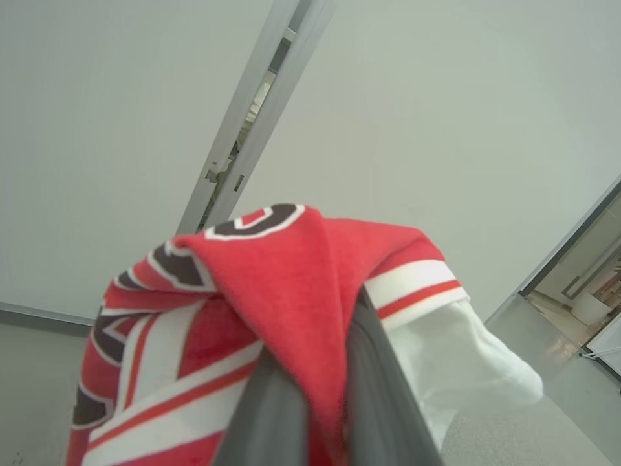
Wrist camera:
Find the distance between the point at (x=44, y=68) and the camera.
Roughly 459 mm.
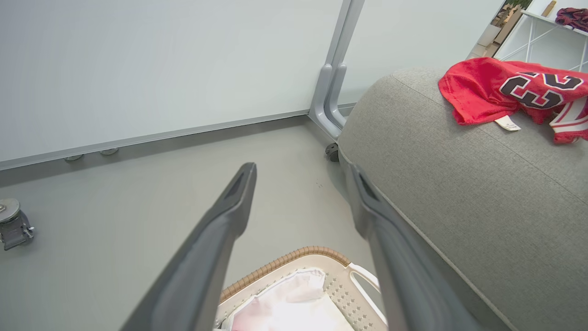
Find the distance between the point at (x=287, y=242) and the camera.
Roughly 511 mm.
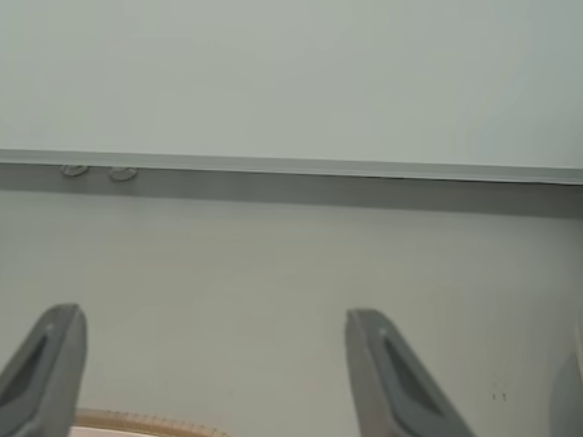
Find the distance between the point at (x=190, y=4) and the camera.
Roughly 711 mm.
